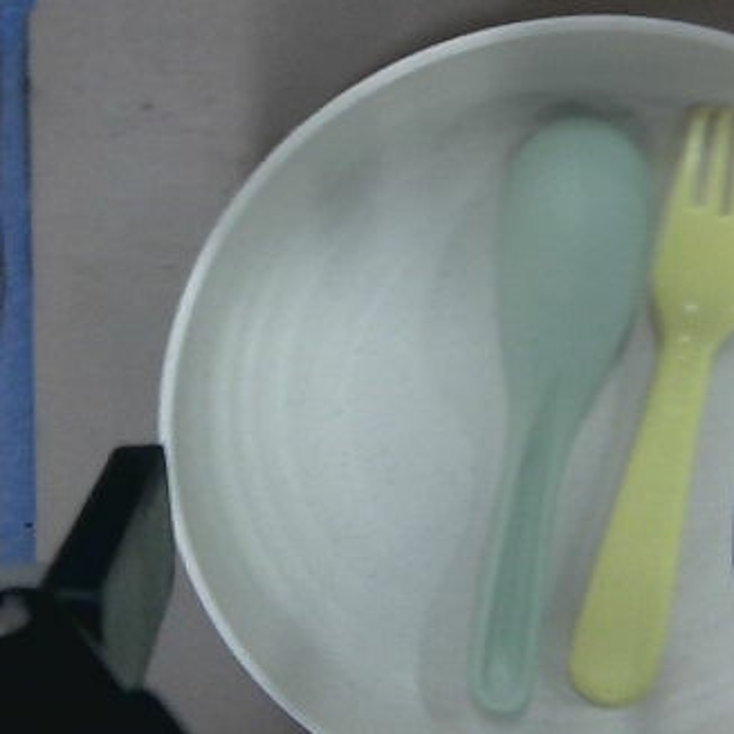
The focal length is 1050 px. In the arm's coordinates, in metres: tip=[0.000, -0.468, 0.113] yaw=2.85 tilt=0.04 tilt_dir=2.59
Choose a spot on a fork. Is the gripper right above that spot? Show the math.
Fork: at (721, 212)
Going straight down, the gripper lands at: (418, 291)
Gap right in the picture ≈ 0.069 m
Gap up in the picture ≈ 0.023 m
Picture right, in the arm's axes = (cos(yaw), sin(yaw)) = (cos(2.85), sin(2.85)) = (-0.958, 0.287)
Picture up, in the arm's axes = (-sin(yaw), cos(yaw)) = (-0.287, -0.958)
Move = gap right × picture right + gap up × picture up = 0.069 × (-0.958, 0.287) + 0.023 × (-0.287, -0.958) = (-0.073, -0.002) m
Goal = tip + move = (0.000, -0.468) + (-0.073, -0.002) = (-0.073, -0.470) m
Distance to move = √((-0.073)² + (-0.002)²) = 0.073 m
Lined up (within 0.02 m)? 0.073 ≥ 0.02, so no
